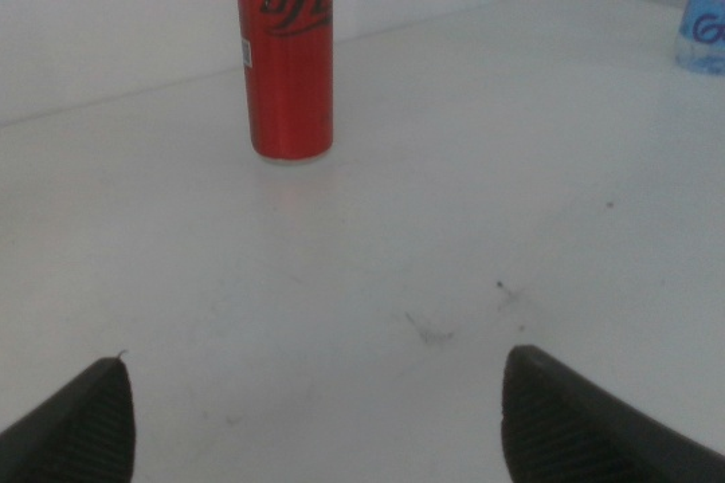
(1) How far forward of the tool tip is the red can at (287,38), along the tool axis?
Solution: The red can at (287,38) is 0.266 meters ahead.
